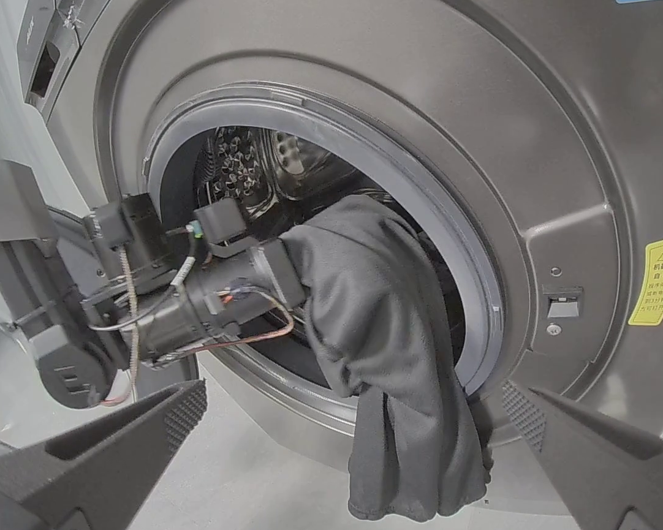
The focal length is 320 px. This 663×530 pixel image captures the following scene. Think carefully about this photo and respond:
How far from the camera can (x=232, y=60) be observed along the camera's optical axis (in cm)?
14.6

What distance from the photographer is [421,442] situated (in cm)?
23.4

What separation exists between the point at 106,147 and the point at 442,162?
0.297 m

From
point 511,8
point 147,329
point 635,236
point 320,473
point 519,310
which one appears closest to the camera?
point 511,8

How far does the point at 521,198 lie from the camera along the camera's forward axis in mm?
125

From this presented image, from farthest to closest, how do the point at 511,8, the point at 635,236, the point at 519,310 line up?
the point at 519,310, the point at 635,236, the point at 511,8

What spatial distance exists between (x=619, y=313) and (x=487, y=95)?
0.129 m

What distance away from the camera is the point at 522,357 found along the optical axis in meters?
0.181

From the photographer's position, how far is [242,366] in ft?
1.384

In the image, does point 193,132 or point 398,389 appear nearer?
point 193,132

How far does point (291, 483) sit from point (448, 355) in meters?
0.538

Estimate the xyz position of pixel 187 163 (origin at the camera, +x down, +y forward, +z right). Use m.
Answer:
(-0.084, 0.250, -0.124)

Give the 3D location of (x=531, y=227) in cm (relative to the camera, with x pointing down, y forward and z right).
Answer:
(-1.6, 13.1, 9.3)

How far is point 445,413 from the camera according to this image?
229 millimetres

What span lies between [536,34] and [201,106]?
0.178 metres

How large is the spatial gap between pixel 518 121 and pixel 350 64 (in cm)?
7.5

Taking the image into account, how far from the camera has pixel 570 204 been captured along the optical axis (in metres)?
0.114

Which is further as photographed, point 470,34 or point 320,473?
point 320,473

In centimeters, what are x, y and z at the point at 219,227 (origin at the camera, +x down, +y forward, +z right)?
(-2.6, 22.2, -8.1)

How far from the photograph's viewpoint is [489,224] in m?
0.140

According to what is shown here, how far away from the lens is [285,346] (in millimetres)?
391

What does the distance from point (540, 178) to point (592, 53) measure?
0.055 meters

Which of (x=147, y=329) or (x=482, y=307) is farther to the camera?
(x=147, y=329)
